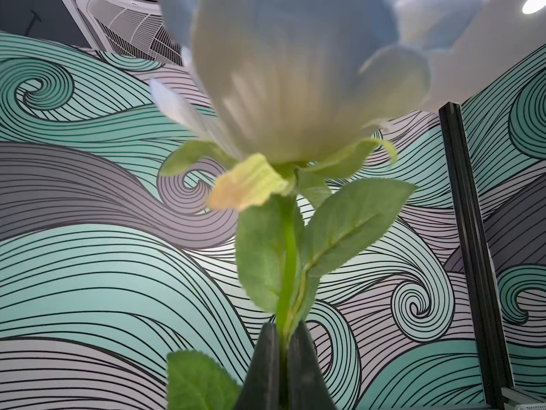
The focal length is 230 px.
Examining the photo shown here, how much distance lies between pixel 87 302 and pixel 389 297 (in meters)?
0.482

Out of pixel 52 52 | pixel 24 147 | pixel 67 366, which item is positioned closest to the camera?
pixel 67 366

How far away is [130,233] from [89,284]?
0.083 meters

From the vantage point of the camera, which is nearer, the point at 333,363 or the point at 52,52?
the point at 333,363

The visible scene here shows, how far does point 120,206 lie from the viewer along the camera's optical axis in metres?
0.372

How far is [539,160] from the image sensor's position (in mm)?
373

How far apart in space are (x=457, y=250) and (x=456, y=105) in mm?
314

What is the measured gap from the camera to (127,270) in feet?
1.154

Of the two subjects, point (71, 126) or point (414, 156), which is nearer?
point (71, 126)

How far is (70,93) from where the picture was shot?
0.404 metres

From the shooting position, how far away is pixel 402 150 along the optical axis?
1.639 ft

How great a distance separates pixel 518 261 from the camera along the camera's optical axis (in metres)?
0.389

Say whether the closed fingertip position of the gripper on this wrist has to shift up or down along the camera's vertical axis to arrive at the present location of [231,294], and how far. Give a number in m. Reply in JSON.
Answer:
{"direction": "down", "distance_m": 0.082}

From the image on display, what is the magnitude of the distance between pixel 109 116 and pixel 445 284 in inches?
26.81

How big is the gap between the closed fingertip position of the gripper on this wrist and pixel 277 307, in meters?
0.013

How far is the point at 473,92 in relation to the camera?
48.7 centimetres

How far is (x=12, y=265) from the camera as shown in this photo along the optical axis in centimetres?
33.1

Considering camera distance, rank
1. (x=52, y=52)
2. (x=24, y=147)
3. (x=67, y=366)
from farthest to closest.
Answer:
(x=52, y=52), (x=24, y=147), (x=67, y=366)

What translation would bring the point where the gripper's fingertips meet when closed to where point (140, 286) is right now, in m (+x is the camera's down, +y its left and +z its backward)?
(0.064, 0.201, -0.254)

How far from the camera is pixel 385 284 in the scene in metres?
0.414

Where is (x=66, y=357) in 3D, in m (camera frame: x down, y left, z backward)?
(0.190, 0.277, -0.316)

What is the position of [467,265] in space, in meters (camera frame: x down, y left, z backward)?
(0.111, -0.383, -0.444)

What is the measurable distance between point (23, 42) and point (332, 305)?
69.0 centimetres

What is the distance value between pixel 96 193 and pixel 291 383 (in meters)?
0.423

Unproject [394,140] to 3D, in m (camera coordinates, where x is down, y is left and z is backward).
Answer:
(-0.135, -0.272, -0.504)

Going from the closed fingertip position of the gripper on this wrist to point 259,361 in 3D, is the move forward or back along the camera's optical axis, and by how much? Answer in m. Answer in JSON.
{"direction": "back", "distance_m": 0.022}

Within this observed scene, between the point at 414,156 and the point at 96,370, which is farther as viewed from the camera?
the point at 414,156
